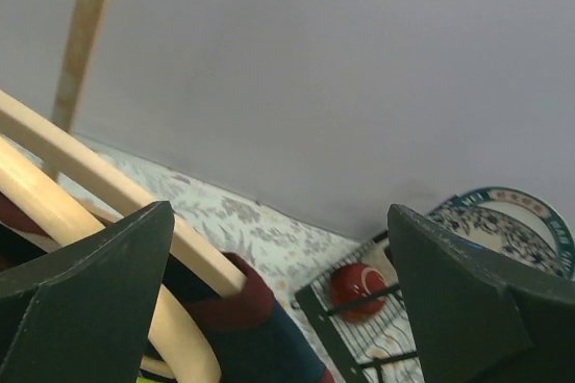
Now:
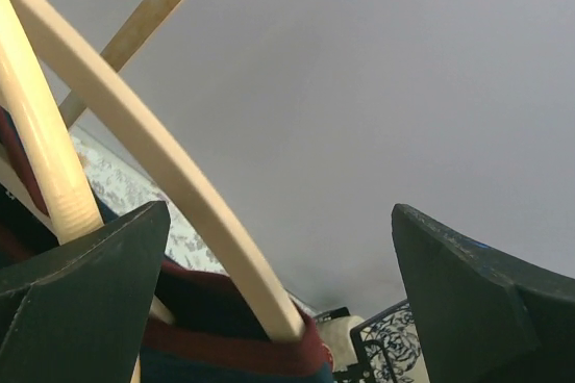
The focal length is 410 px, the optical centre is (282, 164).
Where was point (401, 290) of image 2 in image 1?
[434, 199]
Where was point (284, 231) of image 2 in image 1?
[304, 176]
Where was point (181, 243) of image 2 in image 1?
[211, 214]
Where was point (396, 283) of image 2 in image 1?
[429, 196]
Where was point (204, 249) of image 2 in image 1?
[235, 214]
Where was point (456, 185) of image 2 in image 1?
[452, 81]
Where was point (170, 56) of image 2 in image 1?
[137, 45]
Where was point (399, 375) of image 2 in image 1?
hidden
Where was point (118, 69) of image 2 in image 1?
[81, 76]
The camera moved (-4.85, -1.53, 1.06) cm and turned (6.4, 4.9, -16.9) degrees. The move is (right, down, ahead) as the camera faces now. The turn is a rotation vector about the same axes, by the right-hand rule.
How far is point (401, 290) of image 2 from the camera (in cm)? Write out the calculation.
In image 1: (434, 199)
Lens distortion: small
Without the rotation = (434, 199) rotated by (-6.4, -4.9, 16.9) degrees = (375, 281)
Parallax in x = 375 − 401 = -26 px
Pixels from centre = 375 − 282 = 93 px
Depth = (focal length × move right − pixels from centre × move ahead) / parallax = (410 × (-4.85) − 93 × 1.06) / (-26) = (-1988.5 − 98.58) / (-26) = -2087.08 / (-26) = 80.3 cm
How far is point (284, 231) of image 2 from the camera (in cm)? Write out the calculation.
In image 1: (304, 176)
Lens distortion: small
Without the rotation = (304, 176) rotated by (-6.4, -4.9, 16.9) degrees = (258, 222)
Parallax in x = 258 − 284 = -26 px
Pixels from centre = 258 − 282 = -24 px
Depth = (focal length × move right − pixels from centre × move ahead) / parallax = (410 × (-4.85) − (-24) × 1.06) / (-26) = (-1988.5 − (-25.44)) / (-26) = -1963.06 / (-26) = 75.5 cm
